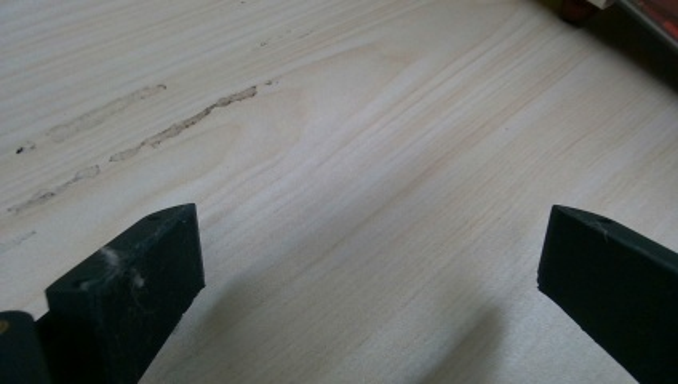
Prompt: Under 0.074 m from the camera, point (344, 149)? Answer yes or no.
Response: no

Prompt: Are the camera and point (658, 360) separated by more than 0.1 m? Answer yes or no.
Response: no

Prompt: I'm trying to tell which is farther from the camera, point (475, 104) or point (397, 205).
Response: point (475, 104)

